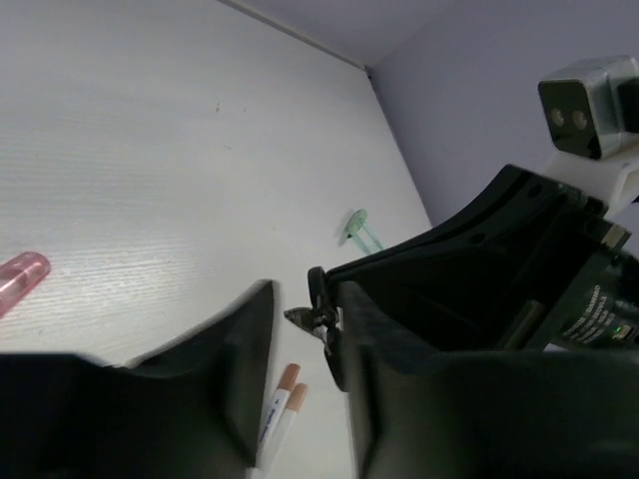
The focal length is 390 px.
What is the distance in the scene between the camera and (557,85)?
0.182 metres

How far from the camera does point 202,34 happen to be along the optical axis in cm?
48.4

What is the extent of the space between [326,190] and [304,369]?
259 mm

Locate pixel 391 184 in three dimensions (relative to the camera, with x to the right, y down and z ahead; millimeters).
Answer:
(127, -112, 714)

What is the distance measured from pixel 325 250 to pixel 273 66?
0.957ft

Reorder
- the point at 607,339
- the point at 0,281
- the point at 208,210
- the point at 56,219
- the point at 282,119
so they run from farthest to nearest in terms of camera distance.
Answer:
the point at 282,119
the point at 208,210
the point at 56,219
the point at 0,281
the point at 607,339

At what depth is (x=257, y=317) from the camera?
10.7 centimetres

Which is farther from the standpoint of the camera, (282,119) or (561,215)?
(282,119)

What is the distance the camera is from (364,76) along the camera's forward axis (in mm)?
817

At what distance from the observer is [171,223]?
35.4 cm

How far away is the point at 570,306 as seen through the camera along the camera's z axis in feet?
0.555

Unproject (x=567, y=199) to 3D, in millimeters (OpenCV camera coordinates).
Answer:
(104, -20, 165)

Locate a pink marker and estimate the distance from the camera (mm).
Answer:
(21, 278), 249 mm

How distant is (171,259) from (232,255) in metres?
0.065

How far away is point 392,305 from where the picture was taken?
7.67 inches

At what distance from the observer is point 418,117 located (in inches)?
32.98

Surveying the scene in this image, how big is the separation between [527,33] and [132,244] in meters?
0.750

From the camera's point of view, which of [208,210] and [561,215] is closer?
[561,215]
